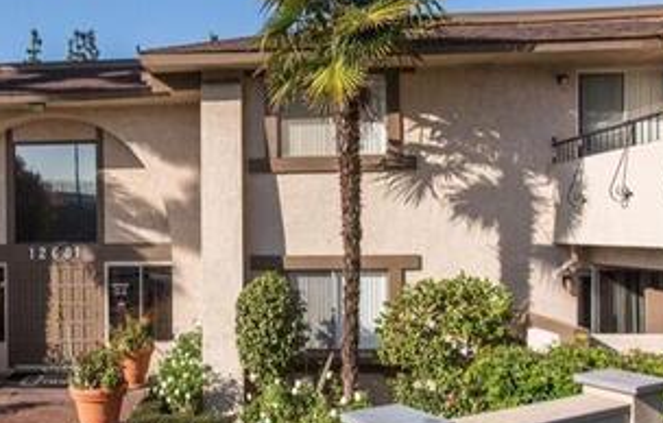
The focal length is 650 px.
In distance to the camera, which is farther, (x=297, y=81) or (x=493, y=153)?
(x=493, y=153)

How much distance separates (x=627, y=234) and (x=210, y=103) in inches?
276

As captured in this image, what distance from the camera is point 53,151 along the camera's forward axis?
49.0 feet

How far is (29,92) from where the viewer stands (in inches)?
546

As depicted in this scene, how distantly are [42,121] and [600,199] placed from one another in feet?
38.9

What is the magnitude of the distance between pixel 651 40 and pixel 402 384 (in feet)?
23.4

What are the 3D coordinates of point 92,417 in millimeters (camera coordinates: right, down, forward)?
(-4054, 3507, 10353)

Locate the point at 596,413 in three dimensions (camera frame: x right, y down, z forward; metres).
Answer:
(1.83, 1.44, 4.93)

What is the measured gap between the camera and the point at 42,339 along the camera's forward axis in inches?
580

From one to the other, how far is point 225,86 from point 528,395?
7.15 m

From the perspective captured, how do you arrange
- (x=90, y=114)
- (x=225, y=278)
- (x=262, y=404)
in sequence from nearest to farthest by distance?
(x=262, y=404) < (x=225, y=278) < (x=90, y=114)

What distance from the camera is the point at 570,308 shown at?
12498mm

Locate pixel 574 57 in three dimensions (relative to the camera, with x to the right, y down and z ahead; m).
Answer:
(4.05, -2.62, 12.25)

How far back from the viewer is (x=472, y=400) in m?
8.54

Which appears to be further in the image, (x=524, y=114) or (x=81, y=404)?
(x=524, y=114)

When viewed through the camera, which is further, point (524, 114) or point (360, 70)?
point (524, 114)

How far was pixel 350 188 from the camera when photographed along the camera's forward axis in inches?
403

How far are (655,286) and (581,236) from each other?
68.0 inches

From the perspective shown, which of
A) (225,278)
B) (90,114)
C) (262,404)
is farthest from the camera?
(90,114)

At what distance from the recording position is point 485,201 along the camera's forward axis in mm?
12419

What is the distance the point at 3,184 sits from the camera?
14766mm

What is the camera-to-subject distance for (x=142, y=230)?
15.0 m

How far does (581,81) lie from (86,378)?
10289mm
